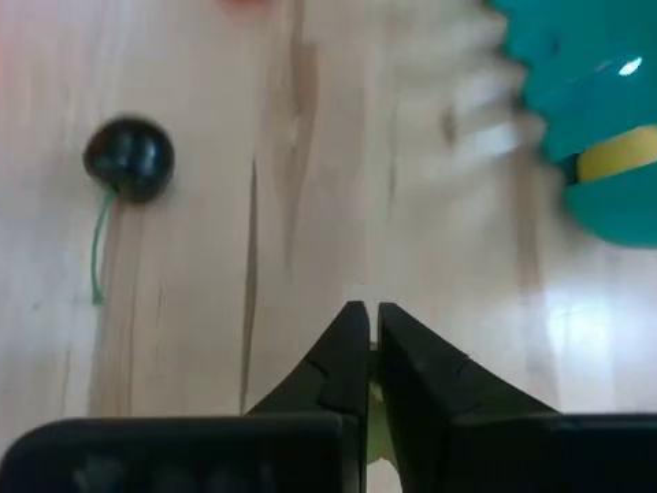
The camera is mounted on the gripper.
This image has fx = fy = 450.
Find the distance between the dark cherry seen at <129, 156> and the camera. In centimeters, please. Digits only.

12.5

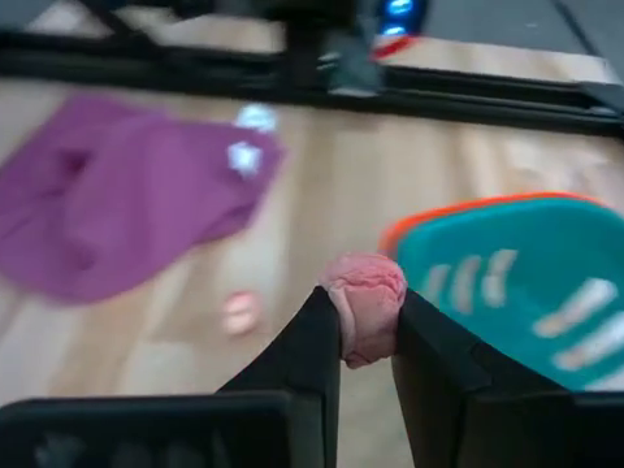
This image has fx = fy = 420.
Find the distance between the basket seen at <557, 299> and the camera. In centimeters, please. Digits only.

30.0

